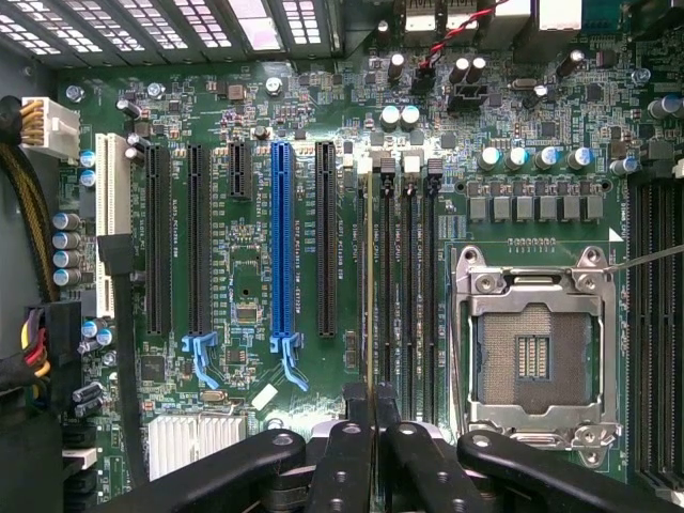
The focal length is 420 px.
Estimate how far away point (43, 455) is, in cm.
17.5
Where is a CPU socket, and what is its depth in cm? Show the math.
Location: (532, 328)
Endpoints: (452, 356), (616, 356)
Size in the image = 616 - 452 = 164 px
Real size ~ 7.5 cm
Depth = focal length * real size / size in the image = 420 * 7.5 / 164 = 19.2 cm
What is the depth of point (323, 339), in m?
0.201
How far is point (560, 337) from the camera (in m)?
0.192
